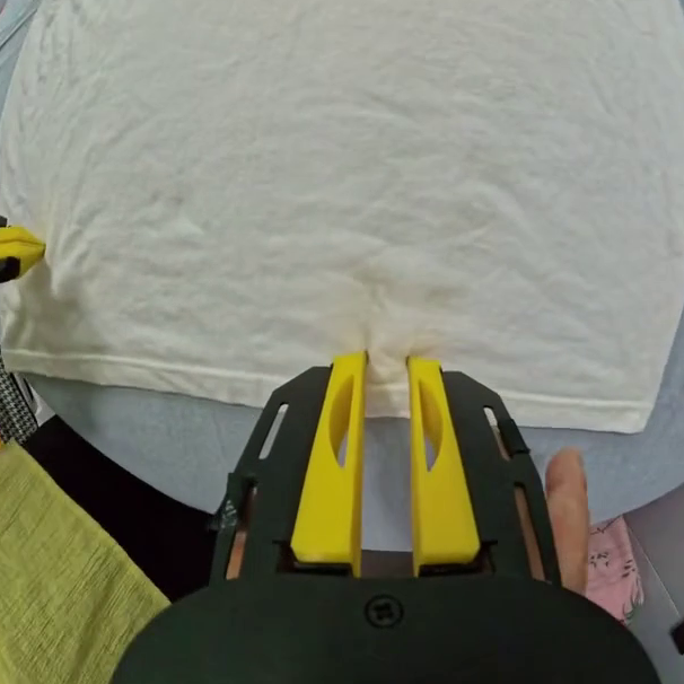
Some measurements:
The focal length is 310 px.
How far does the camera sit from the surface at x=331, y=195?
~19.4 cm
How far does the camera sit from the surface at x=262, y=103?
~17.7 cm
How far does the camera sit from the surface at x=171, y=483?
~32.2 cm
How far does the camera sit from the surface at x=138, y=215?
~21.5 cm
